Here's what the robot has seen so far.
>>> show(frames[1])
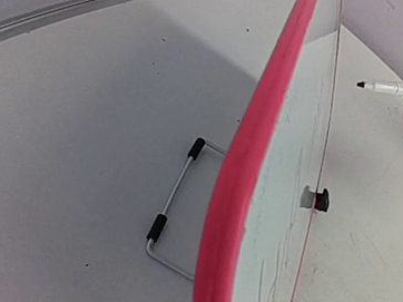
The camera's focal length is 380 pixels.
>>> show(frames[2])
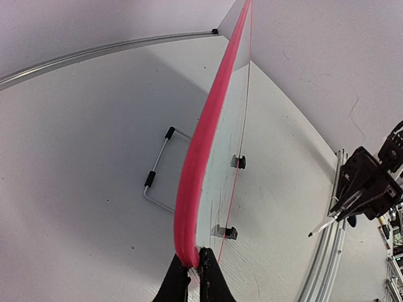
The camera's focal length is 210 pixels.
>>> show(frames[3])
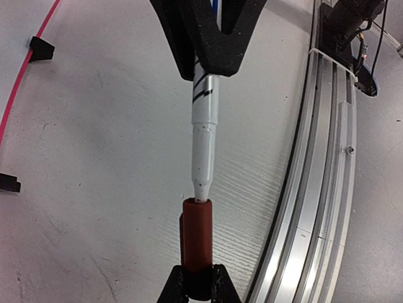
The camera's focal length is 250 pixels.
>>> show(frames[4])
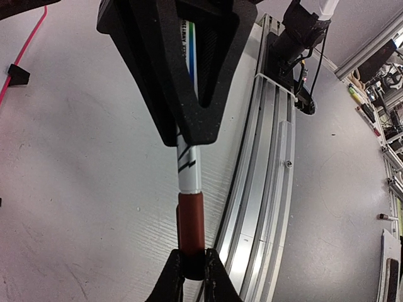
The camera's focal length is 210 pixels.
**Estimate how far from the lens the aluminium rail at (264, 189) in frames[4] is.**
26.9 cm.

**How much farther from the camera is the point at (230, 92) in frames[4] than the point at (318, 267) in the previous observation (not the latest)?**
13.5 cm.

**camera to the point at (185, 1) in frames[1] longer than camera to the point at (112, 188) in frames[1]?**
Yes.

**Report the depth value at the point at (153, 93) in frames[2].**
45.1 cm.

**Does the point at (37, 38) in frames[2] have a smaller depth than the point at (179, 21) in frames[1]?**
Yes.

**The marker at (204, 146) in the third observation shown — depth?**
8.8 cm.

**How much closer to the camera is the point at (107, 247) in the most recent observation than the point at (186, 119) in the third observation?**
6.9 cm.

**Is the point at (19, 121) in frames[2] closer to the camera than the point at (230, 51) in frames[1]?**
Yes.

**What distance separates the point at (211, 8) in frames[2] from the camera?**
70.3 cm.

